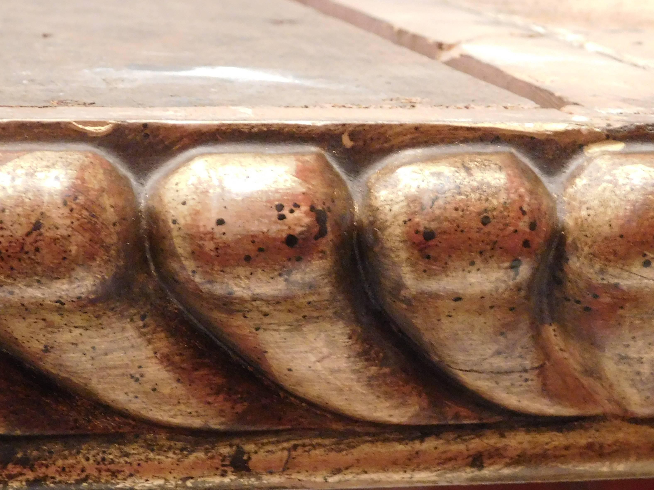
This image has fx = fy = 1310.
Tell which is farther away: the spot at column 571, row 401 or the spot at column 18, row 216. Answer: the spot at column 571, row 401
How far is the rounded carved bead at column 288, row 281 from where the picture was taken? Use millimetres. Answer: around 185 mm
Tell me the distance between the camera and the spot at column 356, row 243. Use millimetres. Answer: around 190 mm
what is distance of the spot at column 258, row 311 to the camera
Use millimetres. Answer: around 188 mm
